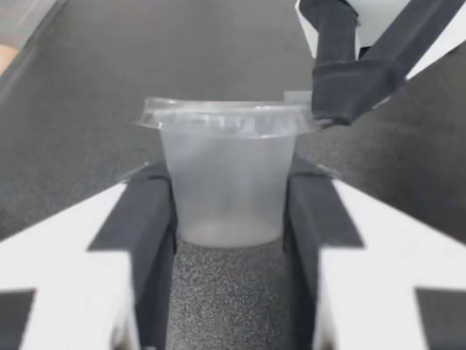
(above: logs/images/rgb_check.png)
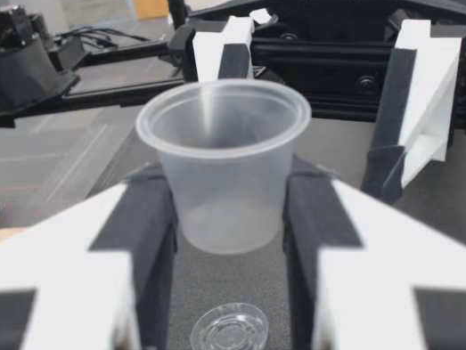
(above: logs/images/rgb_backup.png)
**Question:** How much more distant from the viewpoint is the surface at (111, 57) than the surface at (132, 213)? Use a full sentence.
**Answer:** The camera's distance to the surface at (111, 57) is greater than its distance to the surface at (132, 213) by 71.6 centimetres.

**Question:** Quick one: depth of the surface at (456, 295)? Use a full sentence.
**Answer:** Seen from the camera, the surface at (456, 295) lies at a depth of 6.1 centimetres.

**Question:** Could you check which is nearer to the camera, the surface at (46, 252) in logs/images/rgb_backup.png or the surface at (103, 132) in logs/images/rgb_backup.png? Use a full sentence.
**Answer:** Comparing the surface at (46, 252) in logs/images/rgb_backup.png with the surface at (103, 132) in logs/images/rgb_backup.png, the nearer to the camera is the surface at (46, 252) in logs/images/rgb_backup.png.

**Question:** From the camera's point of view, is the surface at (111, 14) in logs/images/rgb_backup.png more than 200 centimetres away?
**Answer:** yes

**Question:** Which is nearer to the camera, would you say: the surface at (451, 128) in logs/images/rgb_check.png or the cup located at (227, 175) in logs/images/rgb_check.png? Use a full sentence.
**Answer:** Of the surface at (451, 128) in logs/images/rgb_check.png and the cup located at (227, 175) in logs/images/rgb_check.png, the shallower in depth is the cup located at (227, 175) in logs/images/rgb_check.png.

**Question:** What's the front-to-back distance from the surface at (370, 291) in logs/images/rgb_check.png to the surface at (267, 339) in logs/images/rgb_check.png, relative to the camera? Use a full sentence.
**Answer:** The extra depth of the surface at (267, 339) in logs/images/rgb_check.png over the surface at (370, 291) in logs/images/rgb_check.png is 16.6 centimetres.

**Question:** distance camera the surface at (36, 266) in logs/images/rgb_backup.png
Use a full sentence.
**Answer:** The surface at (36, 266) in logs/images/rgb_backup.png has a depth from the camera of 6.8 centimetres.

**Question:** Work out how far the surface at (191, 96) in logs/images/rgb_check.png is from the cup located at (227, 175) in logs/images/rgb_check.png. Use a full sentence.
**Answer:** Taking depth into account, the surface at (191, 96) in logs/images/rgb_check.png and the cup located at (227, 175) in logs/images/rgb_check.png are 25.6 centimetres apart.

